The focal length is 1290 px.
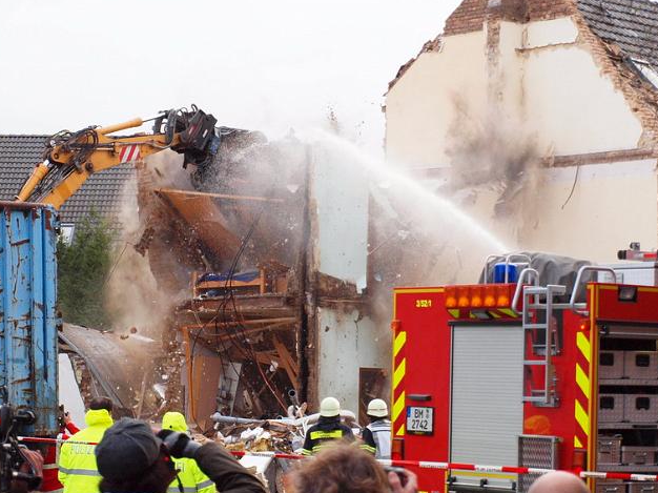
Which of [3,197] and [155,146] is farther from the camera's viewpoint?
[3,197]

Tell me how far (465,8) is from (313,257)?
6.92m

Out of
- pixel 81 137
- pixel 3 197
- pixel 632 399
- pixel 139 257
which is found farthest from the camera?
pixel 3 197

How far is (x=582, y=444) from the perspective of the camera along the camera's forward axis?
30.2 feet

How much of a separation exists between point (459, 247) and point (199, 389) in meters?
4.55

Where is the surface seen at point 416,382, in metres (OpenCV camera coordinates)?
(0.71, 1.10, 10.43)

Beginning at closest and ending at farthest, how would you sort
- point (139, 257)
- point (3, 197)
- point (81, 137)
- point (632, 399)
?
1. point (632, 399)
2. point (81, 137)
3. point (139, 257)
4. point (3, 197)

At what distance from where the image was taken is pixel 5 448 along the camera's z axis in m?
4.02

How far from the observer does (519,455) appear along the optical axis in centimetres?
951

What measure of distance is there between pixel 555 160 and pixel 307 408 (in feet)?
21.3

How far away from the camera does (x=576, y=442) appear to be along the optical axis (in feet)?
30.3

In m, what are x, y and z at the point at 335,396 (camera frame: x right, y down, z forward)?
(0.10, 2.16, 18.51)

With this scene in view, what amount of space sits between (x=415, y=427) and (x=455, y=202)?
1189 centimetres

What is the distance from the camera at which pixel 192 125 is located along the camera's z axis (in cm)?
1817

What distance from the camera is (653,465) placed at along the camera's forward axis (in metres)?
9.47

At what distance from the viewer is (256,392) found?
19.7 m

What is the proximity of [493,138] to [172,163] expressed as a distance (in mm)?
6033

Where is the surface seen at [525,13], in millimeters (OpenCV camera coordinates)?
(3440, -4095, 22690)

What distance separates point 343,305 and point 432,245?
1734mm

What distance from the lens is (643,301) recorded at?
30.7 ft

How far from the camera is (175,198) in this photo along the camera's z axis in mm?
19218

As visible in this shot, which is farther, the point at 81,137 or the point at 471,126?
the point at 471,126
